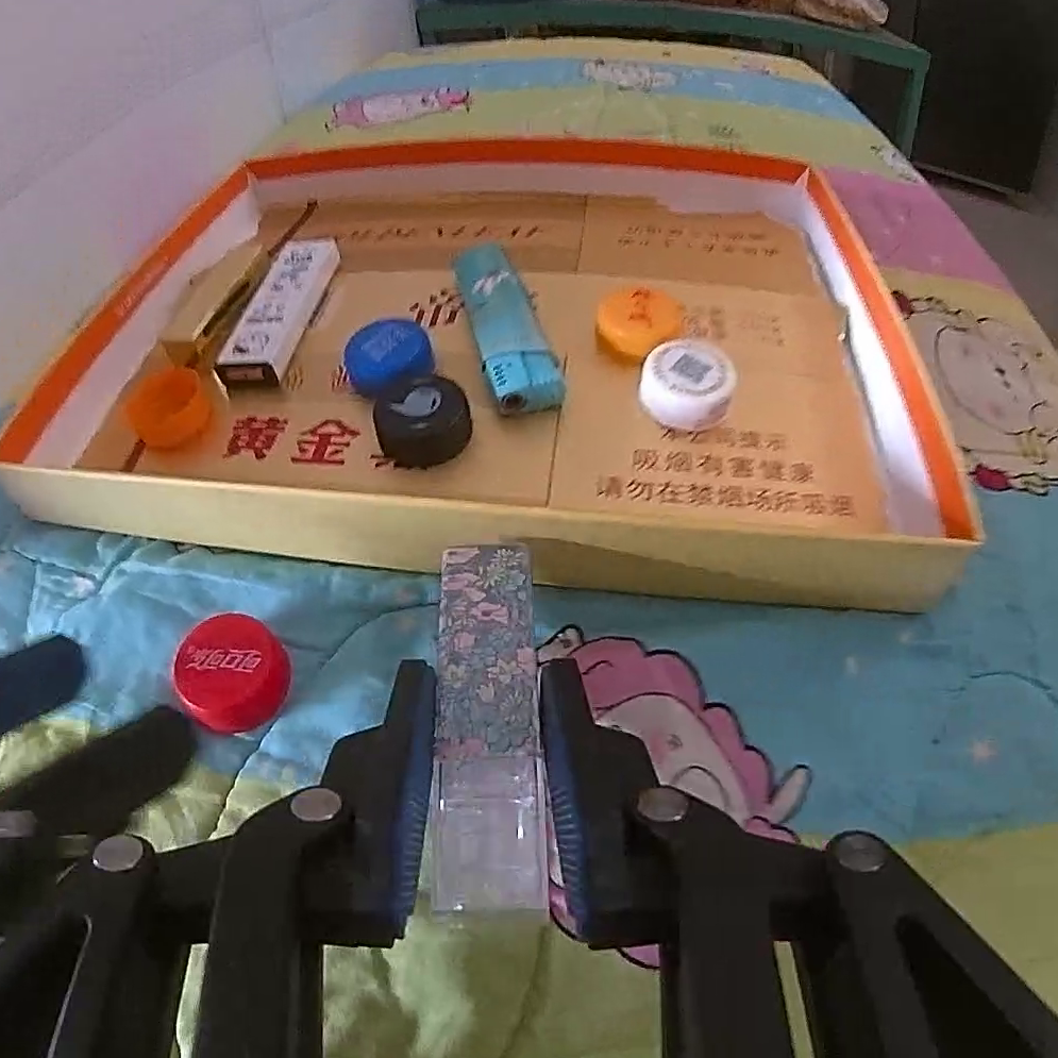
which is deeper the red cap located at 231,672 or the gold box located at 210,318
The gold box.

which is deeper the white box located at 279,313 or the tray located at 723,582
The white box.

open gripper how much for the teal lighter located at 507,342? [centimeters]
2.3 cm.

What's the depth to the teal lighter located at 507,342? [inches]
8.2 in.

